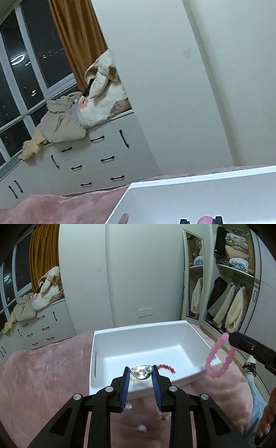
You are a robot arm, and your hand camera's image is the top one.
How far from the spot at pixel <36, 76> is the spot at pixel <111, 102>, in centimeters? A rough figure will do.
around 150 centimeters
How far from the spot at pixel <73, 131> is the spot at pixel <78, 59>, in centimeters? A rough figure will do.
around 70 centimeters
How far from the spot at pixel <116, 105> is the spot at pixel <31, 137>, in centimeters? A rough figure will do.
around 190 centimeters
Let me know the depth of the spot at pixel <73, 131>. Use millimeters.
around 1633 millimeters
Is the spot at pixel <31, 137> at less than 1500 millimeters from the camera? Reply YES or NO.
NO
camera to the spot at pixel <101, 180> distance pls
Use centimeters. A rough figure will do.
around 177 centimeters
